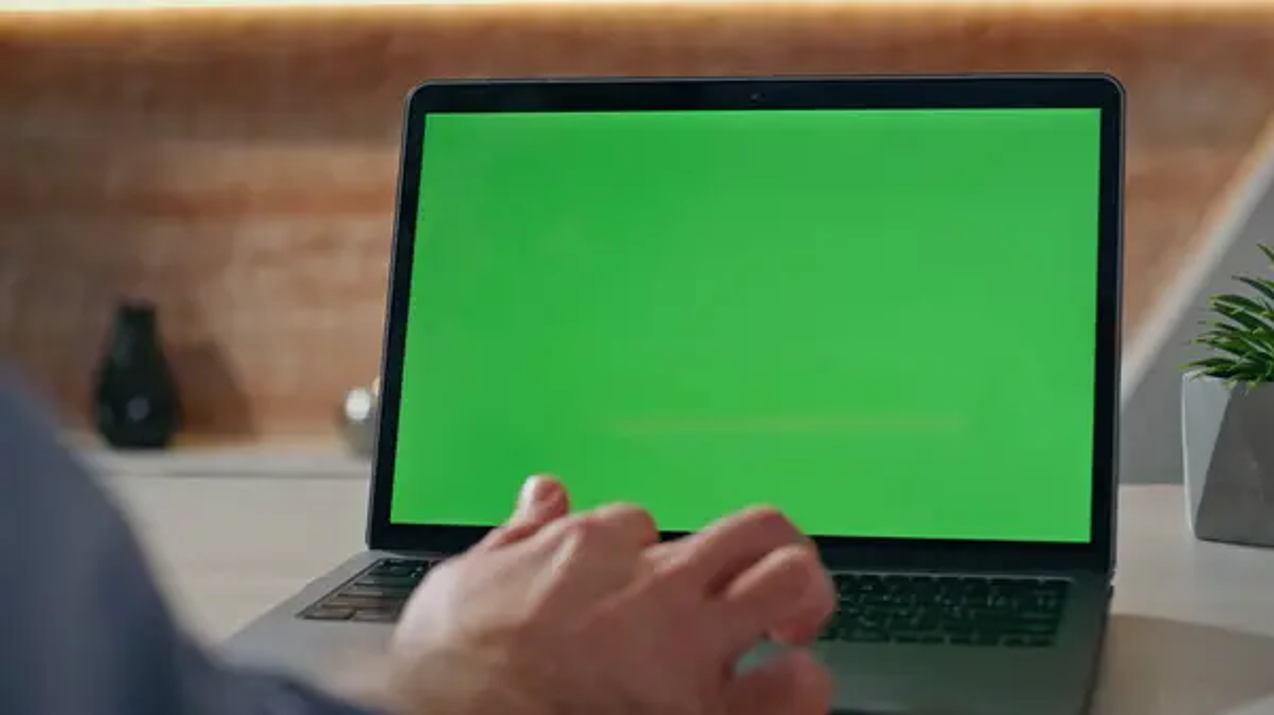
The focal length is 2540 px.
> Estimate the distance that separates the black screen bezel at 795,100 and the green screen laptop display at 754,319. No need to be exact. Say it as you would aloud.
ten centimetres
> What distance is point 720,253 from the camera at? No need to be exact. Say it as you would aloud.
one hundred seven centimetres
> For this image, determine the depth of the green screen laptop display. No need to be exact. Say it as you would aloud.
one hundred six centimetres
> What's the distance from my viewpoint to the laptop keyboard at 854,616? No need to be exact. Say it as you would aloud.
ninety-four centimetres
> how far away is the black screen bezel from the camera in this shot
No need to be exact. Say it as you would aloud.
one hundred seven centimetres
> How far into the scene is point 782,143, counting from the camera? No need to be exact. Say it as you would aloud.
one hundred seven centimetres
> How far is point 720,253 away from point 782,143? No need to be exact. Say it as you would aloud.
five centimetres
